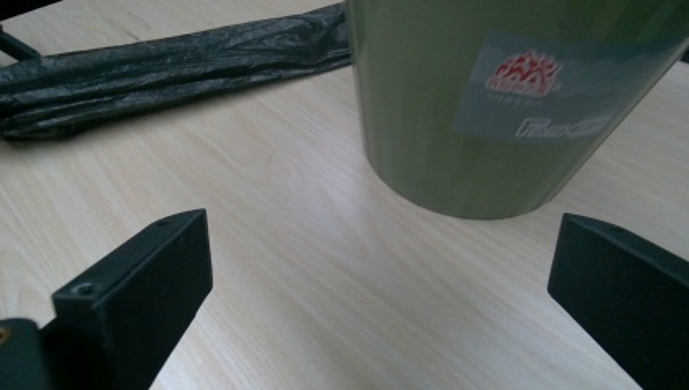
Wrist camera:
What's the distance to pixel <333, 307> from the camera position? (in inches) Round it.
The camera is separated from pixel <333, 307> by 8 inches.
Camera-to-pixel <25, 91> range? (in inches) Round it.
Pixel <25, 91> lies at roughly 12 inches from the camera.
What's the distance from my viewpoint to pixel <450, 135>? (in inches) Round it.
Measured from the camera, pixel <450, 135> is 7 inches away.
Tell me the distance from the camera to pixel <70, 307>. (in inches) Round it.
Judging by eye, pixel <70, 307> is 2 inches from the camera.
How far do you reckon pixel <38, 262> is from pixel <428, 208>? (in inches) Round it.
As the crow flies, pixel <38, 262> to pixel <428, 208> is 11 inches.
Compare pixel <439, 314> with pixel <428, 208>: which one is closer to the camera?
Comparing pixel <439, 314> and pixel <428, 208>, the smaller distance from the camera belongs to pixel <439, 314>.
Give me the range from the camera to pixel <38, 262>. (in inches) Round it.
The estimated depth of pixel <38, 262> from the camera is 9 inches.
